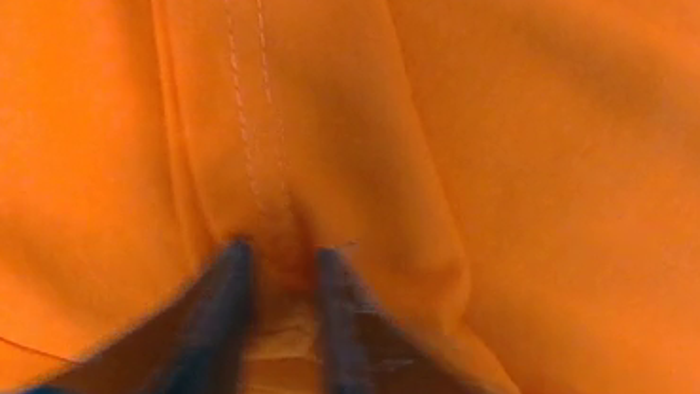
remaining end effector advance to the orange cloth near (526, 8): 1.8 inches
sideways move to the orange cloth near (526, 8): right 2.0 inches
